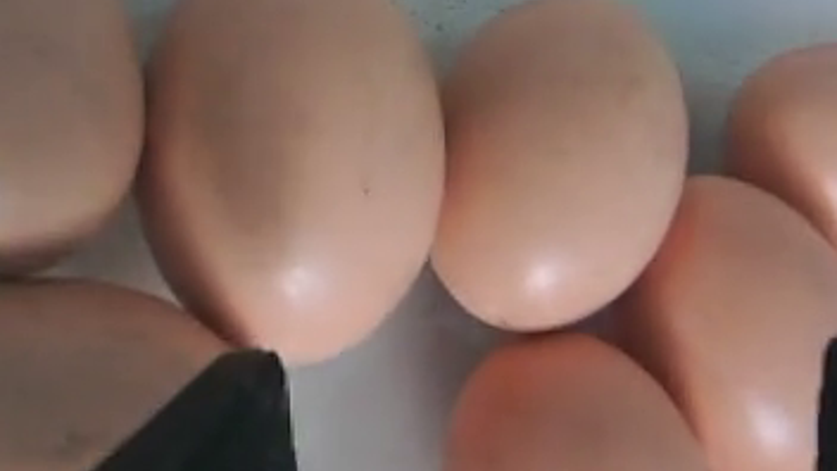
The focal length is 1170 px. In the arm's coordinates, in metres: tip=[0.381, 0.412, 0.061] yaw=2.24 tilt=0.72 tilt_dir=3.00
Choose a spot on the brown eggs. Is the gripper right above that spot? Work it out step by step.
Brown eggs: at (291, 151)
Going straight down, the gripper lands at: (354, 379)
Gap right in the image: about -0.015 m
Gap up in the image: about 0.030 m
Image right, in the arm's axes = (cos(yaw), sin(yaw)) = (cos(2.24), sin(2.24)) = (-0.620, 0.784)
Image up, in the arm's axes = (-sin(yaw), cos(yaw)) = (-0.784, -0.620)
Move = gap right * image right + gap up * image up = -0.015 * (-0.620, 0.784) + 0.030 * (-0.784, -0.620) = (-0.014, -0.030) m
Target = tip + move = (0.381, 0.412) + (-0.014, -0.030) = (0.367, 0.382) m
Distance to move = sqrt((-0.014)^2 + (-0.030)^2) = 0.033 m
Lined up (within 0.02 m)? 0.033 >= 0.02, so no
